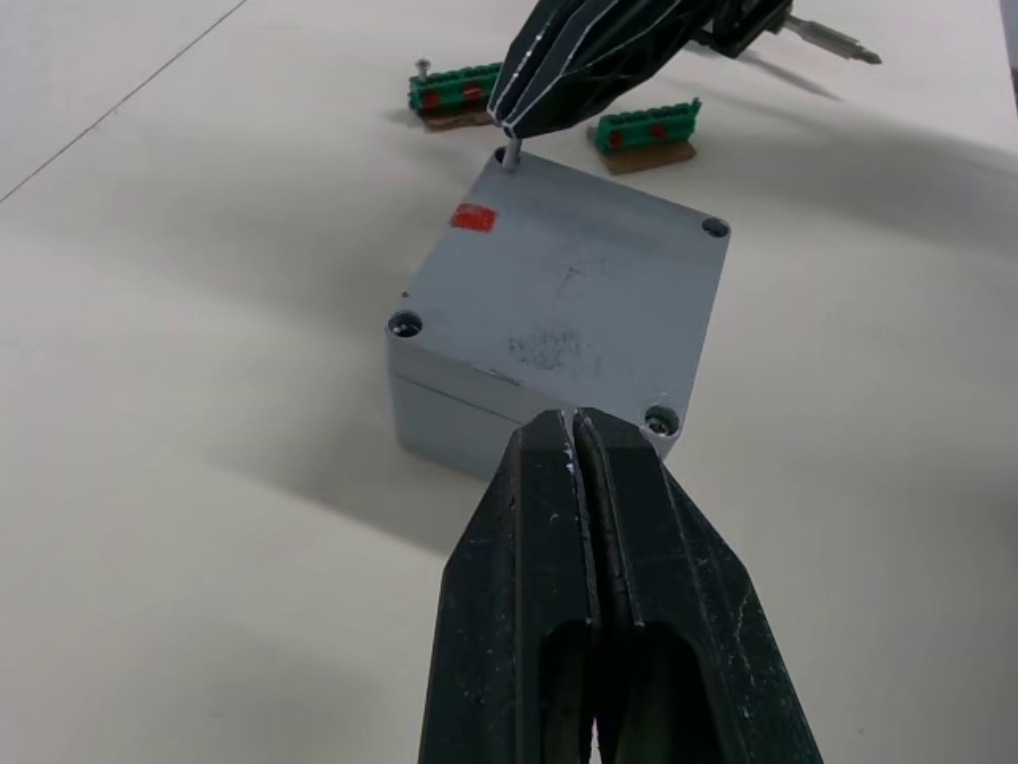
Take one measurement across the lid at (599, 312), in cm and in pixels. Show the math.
Real size ≈ 7.4 cm
Endpoints: (430, 256), (702, 347)
Apparent size = √((702 − 430)² + (347 − 256)²) = 287 px
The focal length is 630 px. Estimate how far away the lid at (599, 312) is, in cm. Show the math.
Depth = focal length × real size / apparent size = 630 × 7.4 / 287 = 16.2 cm
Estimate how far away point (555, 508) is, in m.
0.07
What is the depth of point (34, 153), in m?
0.25
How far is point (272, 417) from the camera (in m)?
0.20
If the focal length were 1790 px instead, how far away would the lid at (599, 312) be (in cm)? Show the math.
Depth = focal length × real size / apparent size = 1790 × 7.4 / 287 = 46.2 cm
